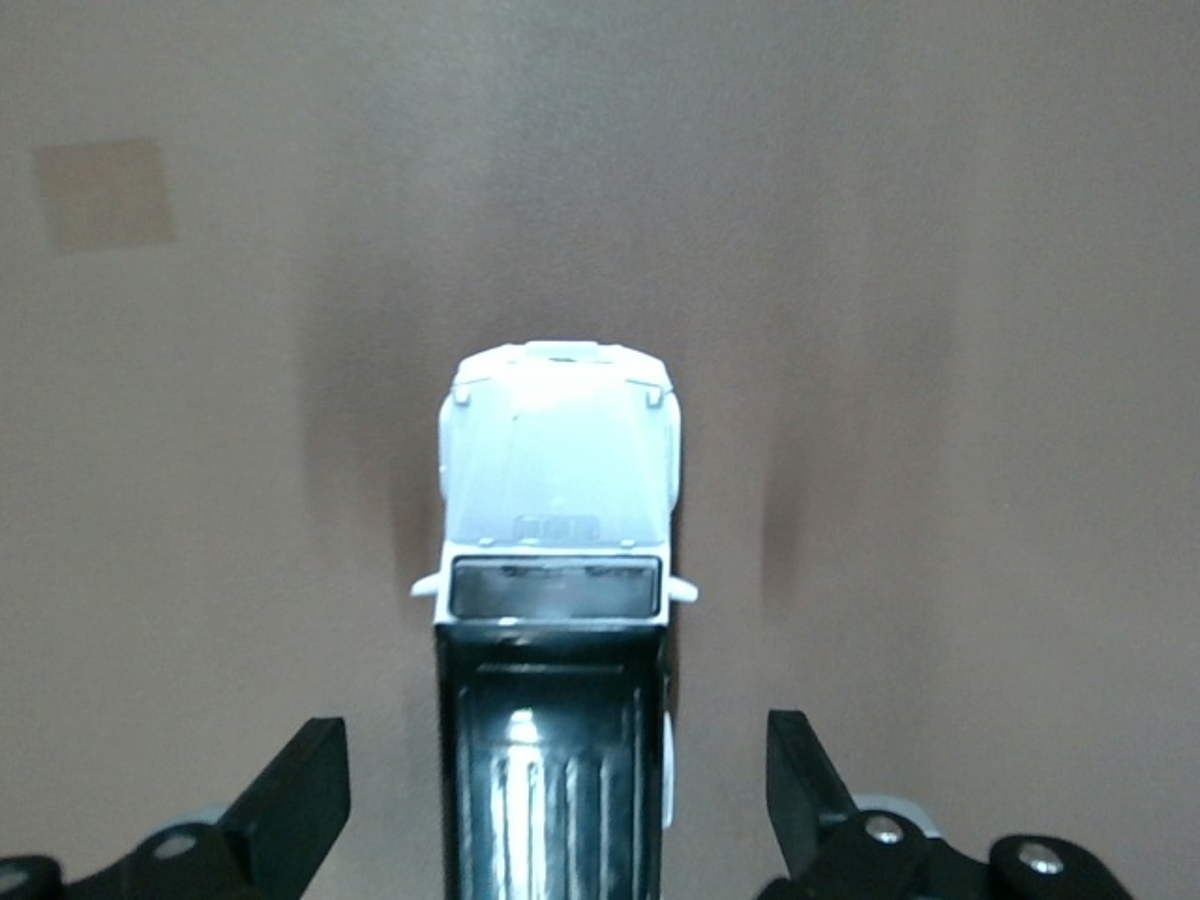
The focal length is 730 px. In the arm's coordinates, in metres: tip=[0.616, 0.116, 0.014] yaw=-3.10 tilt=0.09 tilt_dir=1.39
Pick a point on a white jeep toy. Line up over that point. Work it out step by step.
White jeep toy: pixel (557, 509)
Spot straight below the gripper: (560, 732)
Gap right in the picture ≈ 0.002 m
Gap up in the picture ≈ 0.055 m
Picture right, in the arm's axes = (cos(yaw), sin(yaw)) = (cos(-3.10), sin(-3.10)) = (-0.999, -0.042)
Picture up, in the arm's axes = (-sin(yaw), cos(yaw)) = (0.042, -0.999)
Move = gap right × picture right + gap up × picture up = 0.002 × (-0.999, -0.042) + 0.055 × (0.042, -0.999) = (0.000, -0.055) m
Target = tip + move = (0.616, 0.116) + (0.000, -0.055) = (0.616, 0.061) m
Length of the move = √(0.000² + (-0.055)²) = 0.055 m
Lined up before the move (within 0.02 m)? 0.055 ≥ 0.02, so no
